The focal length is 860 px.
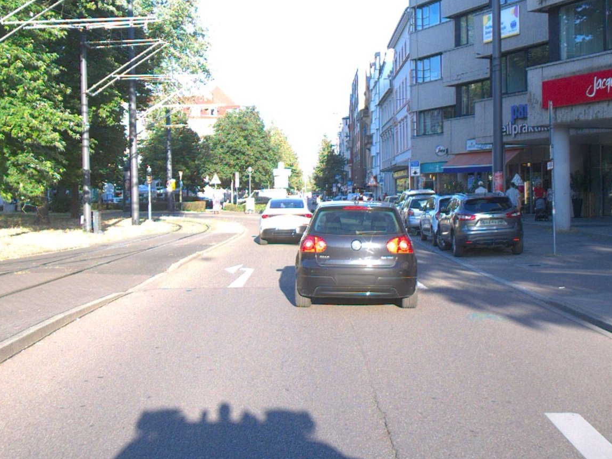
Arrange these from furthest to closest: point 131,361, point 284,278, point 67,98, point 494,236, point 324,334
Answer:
point 67,98 > point 494,236 > point 284,278 > point 324,334 > point 131,361

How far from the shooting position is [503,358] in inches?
335

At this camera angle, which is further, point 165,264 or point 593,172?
point 593,172

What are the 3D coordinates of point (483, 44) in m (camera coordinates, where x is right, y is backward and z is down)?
(8.38, -40.46, -8.31)

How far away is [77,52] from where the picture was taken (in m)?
38.3

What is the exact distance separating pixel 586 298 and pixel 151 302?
256 inches

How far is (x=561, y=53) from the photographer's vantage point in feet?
98.4

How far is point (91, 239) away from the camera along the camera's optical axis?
2883cm

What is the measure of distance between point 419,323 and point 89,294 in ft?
18.0

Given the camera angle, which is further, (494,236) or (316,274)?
(494,236)

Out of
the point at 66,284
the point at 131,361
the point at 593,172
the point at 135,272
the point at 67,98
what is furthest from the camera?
the point at 593,172

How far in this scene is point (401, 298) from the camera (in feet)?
37.2

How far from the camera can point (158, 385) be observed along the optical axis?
7009 millimetres

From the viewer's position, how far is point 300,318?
36.7 ft

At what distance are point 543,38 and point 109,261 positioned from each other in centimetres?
2346

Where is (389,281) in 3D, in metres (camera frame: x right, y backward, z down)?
(1.09, -11.28, 0.65)

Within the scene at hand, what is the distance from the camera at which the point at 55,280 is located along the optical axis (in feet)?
52.6

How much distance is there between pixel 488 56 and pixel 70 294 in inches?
1215

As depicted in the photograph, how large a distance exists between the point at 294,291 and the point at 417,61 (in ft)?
182

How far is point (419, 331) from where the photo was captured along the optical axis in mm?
10190

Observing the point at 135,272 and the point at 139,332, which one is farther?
the point at 135,272

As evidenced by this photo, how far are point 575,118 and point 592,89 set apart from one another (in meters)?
1.41

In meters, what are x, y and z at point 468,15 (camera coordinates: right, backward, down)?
(9.62, -50.60, -12.07)
